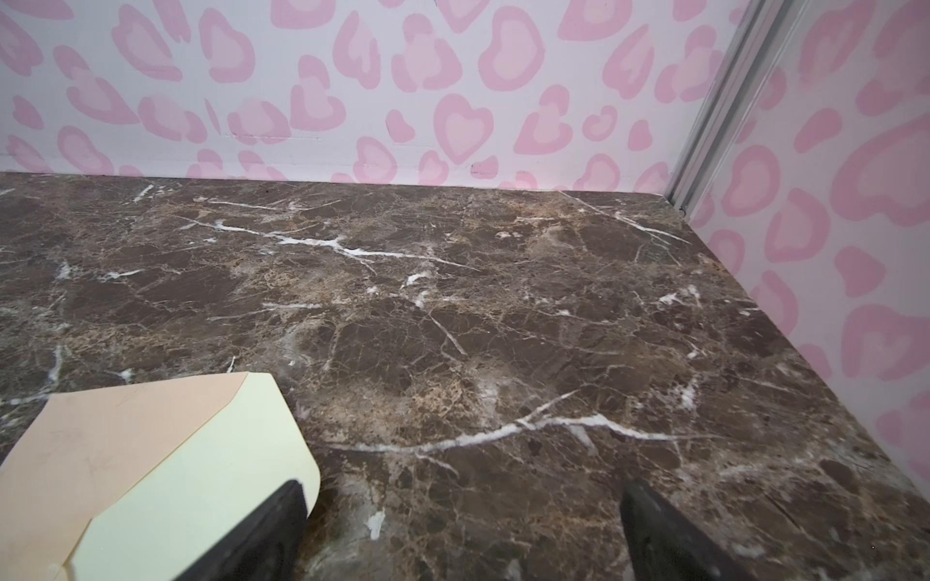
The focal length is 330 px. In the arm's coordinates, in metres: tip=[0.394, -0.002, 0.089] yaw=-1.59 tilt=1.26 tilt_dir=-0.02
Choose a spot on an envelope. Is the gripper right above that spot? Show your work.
Envelope: at (137, 468)
Spot straight below the gripper: (458, 542)
Gap right in the picture ≈ -0.170 m
Gap up in the picture ≈ 0.031 m
Picture right, in the arm's axes = (cos(yaw), sin(yaw)) = (cos(-1.59), sin(-1.59)) = (-0.019, -1.000)
Picture up, in the arm's axes = (-sin(yaw), cos(yaw)) = (1.000, -0.019)
Move = gap right * picture right + gap up * picture up = -0.170 * (-0.019, -1.000) + 0.031 * (1.000, -0.019) = (0.034, 0.169) m
New position = tip + move = (0.394, -0.002) + (0.034, 0.169) = (0.428, 0.167) m
Distance to move = sqrt(0.034^2 + 0.169^2) = 0.172 m
Lined up (within 0.02 m)? 0.172 >= 0.02, so no
